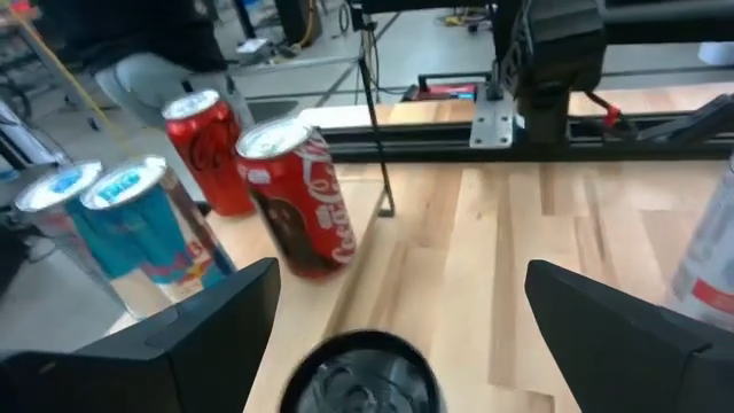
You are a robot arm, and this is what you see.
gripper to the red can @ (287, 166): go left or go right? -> left
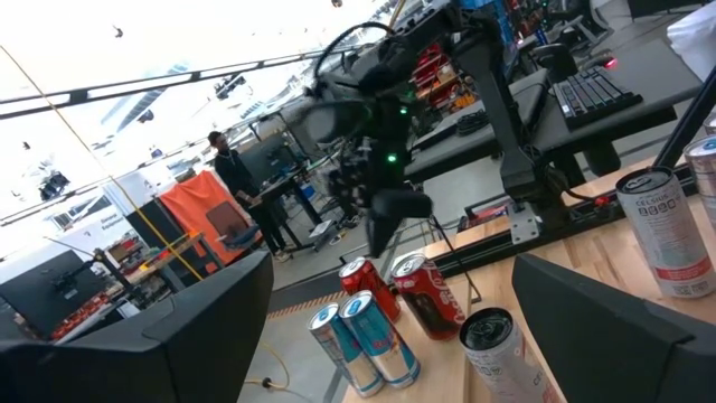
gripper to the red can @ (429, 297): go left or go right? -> right
